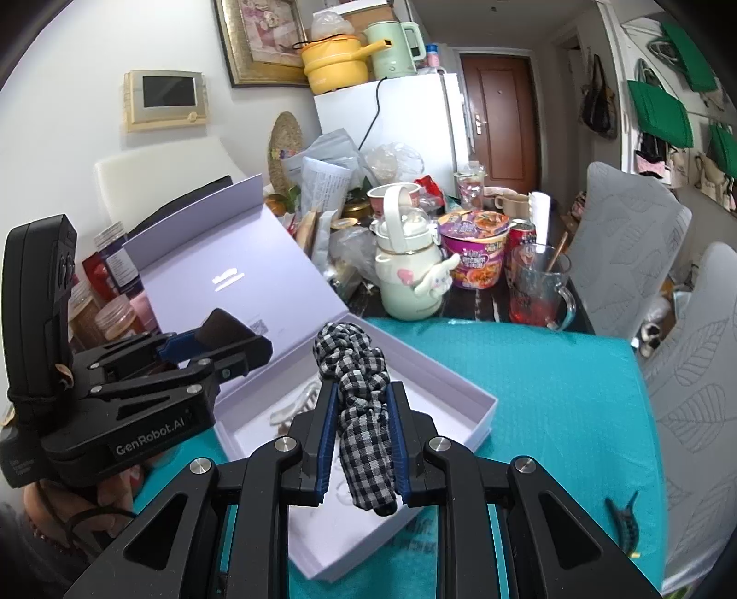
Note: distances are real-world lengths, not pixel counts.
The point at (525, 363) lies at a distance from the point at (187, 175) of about 71.5 centimetres.
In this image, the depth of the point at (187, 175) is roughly 48.4 centimetres.
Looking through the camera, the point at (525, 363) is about 30.5 centimetres away.
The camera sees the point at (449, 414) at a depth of 28.5 centimetres.
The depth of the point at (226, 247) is 35.8 centimetres.
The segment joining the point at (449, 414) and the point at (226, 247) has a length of 35.7 centimetres.
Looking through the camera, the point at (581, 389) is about 25.2 centimetres away.
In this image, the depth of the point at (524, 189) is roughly 308.6 centimetres.
